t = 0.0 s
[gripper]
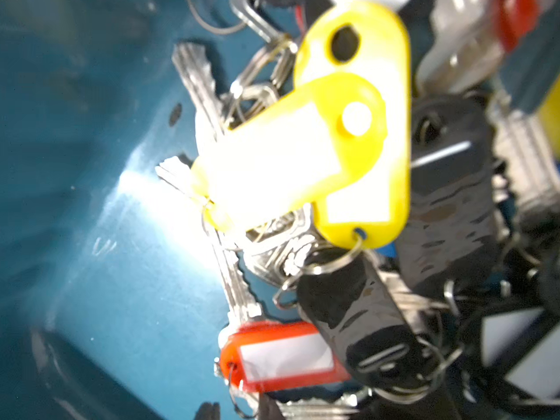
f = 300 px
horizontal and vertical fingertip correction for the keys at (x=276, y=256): right 0.010 m; up 0.046 m
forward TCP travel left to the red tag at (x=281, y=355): 0.011 m
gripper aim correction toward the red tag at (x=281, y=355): right 0.013 m; up 0.014 m
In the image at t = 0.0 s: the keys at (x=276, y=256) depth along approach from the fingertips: 0.016 m
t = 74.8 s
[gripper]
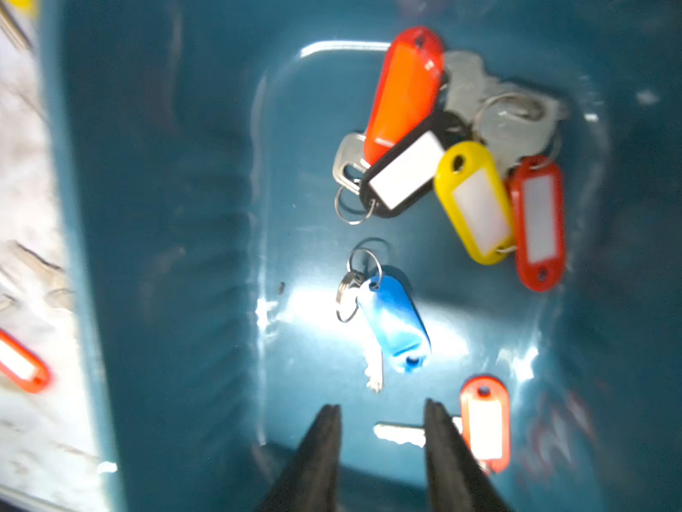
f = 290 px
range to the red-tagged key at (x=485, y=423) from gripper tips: 0.067 m
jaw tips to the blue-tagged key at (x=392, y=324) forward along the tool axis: 0.041 m
